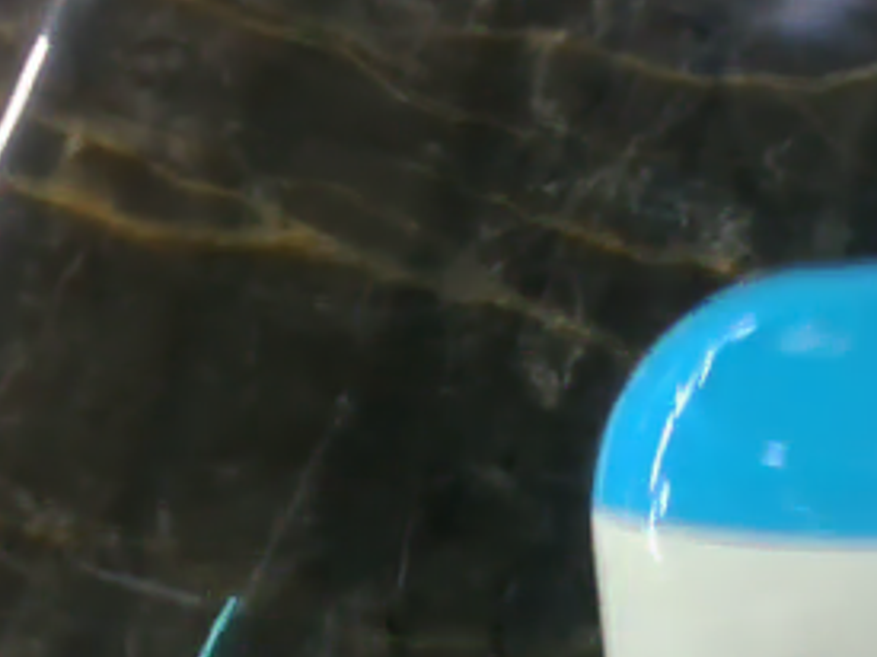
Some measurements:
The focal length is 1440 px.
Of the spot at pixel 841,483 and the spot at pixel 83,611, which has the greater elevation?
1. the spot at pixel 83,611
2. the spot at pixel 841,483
2. the spot at pixel 841,483
